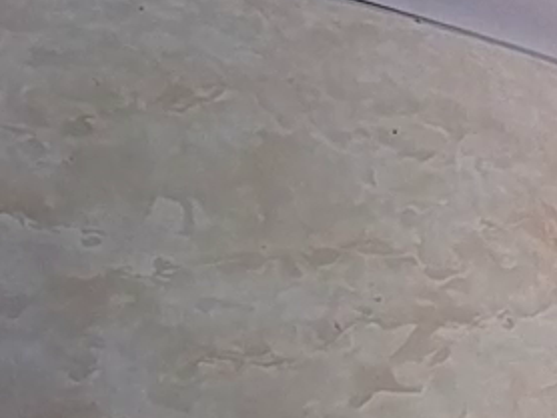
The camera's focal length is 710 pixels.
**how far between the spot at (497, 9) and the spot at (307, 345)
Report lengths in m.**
0.327

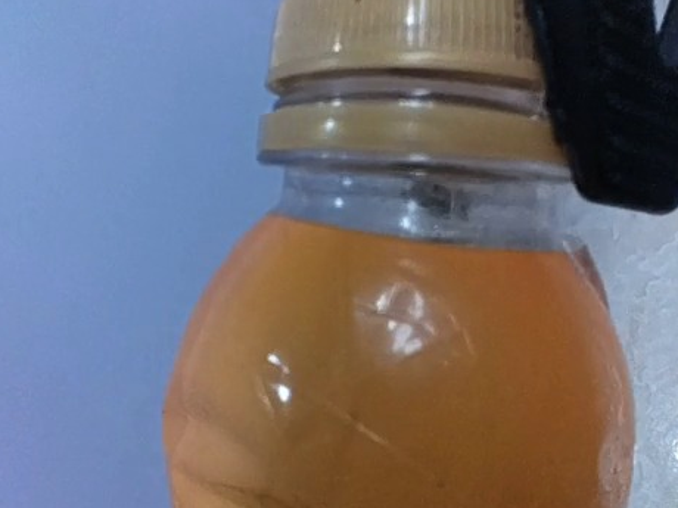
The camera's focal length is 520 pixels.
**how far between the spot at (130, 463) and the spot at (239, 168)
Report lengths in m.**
0.425

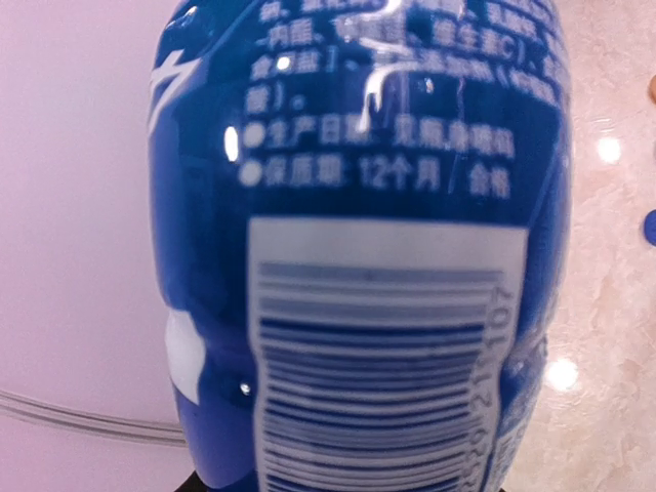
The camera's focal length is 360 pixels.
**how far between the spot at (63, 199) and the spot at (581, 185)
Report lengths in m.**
0.670

